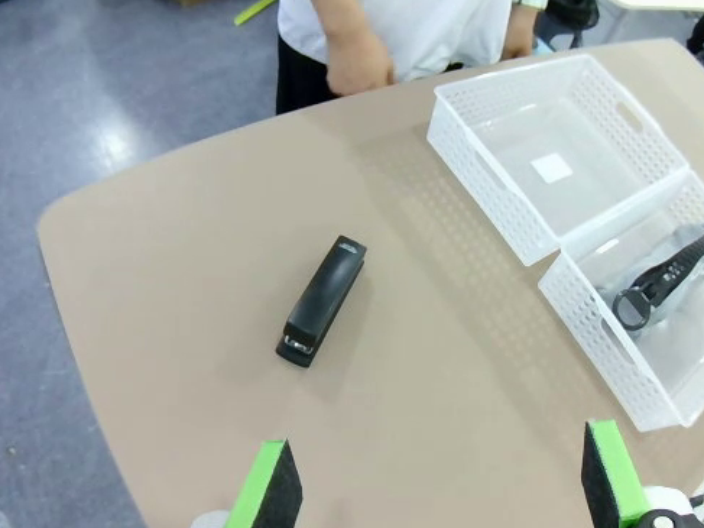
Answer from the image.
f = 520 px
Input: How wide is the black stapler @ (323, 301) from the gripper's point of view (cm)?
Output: ~3.2cm
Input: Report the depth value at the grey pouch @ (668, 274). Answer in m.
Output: ~0.481m
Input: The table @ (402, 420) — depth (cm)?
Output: ~44.6cm
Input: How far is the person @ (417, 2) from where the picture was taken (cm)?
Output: ~64.0cm
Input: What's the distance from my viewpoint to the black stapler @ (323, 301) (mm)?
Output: ~420mm
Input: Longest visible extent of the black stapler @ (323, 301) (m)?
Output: ~0.119m
